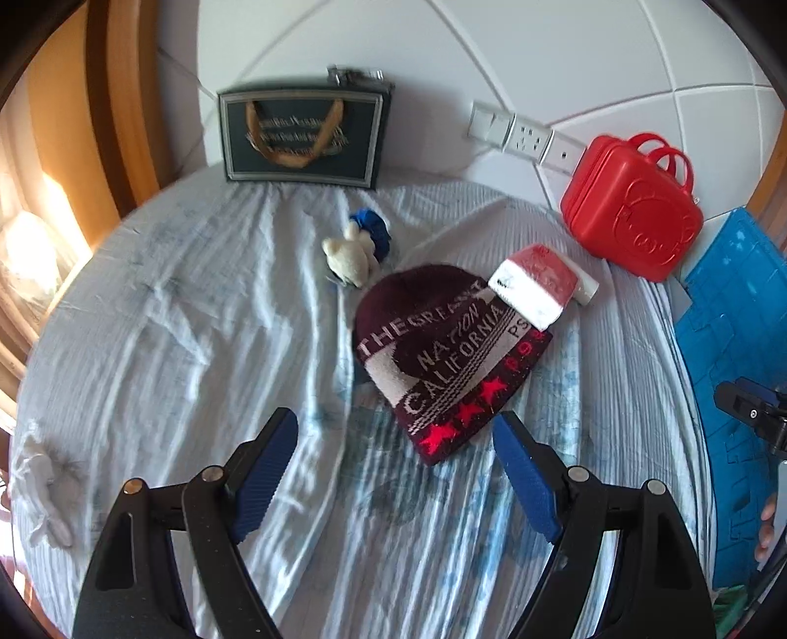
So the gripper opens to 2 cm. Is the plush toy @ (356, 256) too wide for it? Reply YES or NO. YES.
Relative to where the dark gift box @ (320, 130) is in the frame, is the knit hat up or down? Down.
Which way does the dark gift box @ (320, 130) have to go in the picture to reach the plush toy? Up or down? Down.
